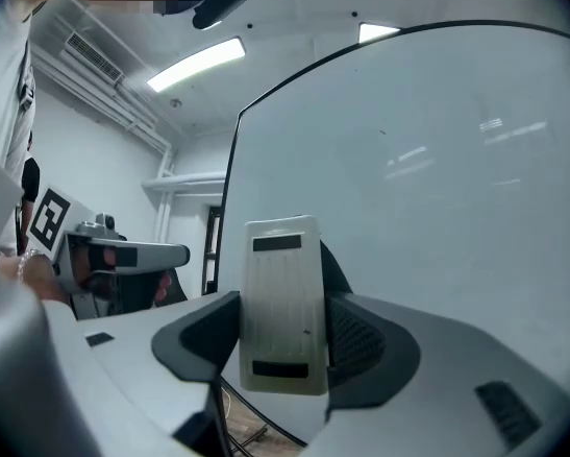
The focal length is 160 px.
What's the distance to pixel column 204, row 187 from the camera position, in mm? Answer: around 2127 millimetres
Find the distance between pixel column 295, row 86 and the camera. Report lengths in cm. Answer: around 30.7 centimetres
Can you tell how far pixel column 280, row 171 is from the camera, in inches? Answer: around 12.0 inches
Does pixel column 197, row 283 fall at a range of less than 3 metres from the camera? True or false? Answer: true
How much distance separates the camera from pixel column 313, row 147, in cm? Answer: around 26.0 centimetres
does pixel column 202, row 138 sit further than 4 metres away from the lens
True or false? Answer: false
